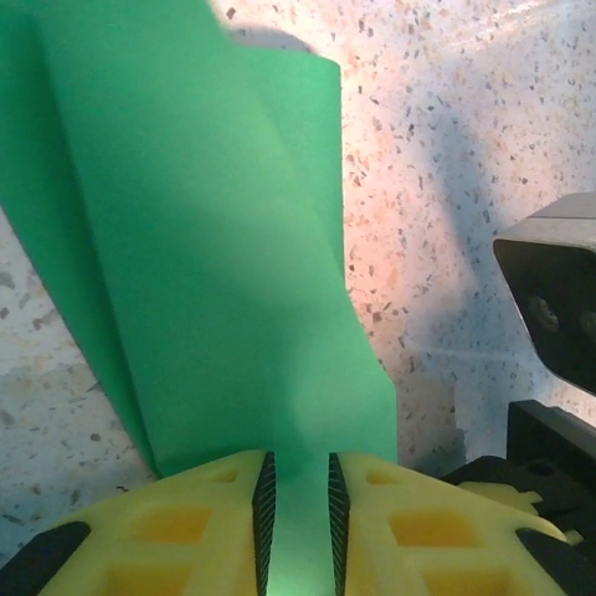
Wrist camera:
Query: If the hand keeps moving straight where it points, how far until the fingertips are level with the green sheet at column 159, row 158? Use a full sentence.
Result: Counting only the direction the gripper points, the green sheet at column 159, row 158 is ahead of the jaw tips by 0.6 inches.
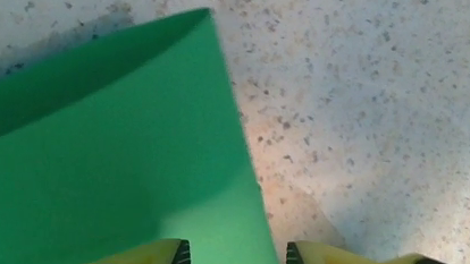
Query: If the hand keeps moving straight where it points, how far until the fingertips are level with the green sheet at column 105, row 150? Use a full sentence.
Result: Counting only the direction the gripper points, the green sheet at column 105, row 150 is ahead of the jaw tips by 0.9 inches.
